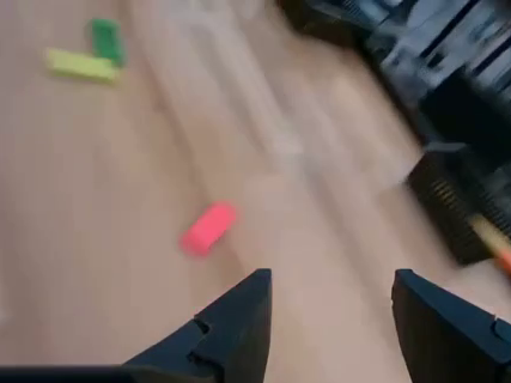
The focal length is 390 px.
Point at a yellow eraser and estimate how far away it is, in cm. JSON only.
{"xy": [67, 64], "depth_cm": 28.7}
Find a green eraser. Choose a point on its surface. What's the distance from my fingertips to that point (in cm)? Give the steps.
Where the fingertips would meet: at (337, 285), depth ≈ 10.9 cm
Green eraser: at (104, 28), depth ≈ 32.8 cm
Forward = object depth - fingertip depth = 32.8 - 10.9 = 21.9 cm
Right of the fingertips ≈ -17.7 cm
Down from the fingertips ≈ -18.1 cm
Straight-line distance = √(forward² + right² + down²) = √(21.9² + (-17.7)² + (-18.1)²) = 33.5 cm
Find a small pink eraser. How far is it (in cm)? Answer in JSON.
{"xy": [213, 223], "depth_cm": 28.4}
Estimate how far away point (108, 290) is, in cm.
22.4
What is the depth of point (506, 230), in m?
0.500
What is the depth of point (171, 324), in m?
0.235
